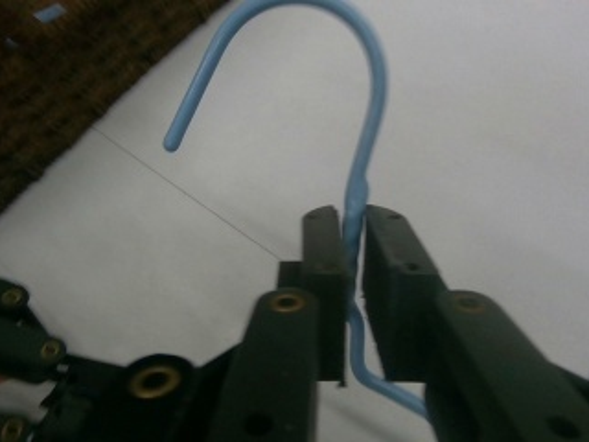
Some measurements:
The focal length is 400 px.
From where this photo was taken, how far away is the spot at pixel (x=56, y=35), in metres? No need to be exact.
0.22
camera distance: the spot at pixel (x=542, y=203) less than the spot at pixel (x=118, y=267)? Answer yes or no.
yes
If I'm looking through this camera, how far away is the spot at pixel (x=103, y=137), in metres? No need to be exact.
0.26
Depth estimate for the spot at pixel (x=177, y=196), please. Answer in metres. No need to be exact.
0.23
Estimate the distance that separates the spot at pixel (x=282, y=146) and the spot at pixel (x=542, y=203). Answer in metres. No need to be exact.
0.14
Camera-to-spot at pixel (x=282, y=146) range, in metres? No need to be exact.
0.23
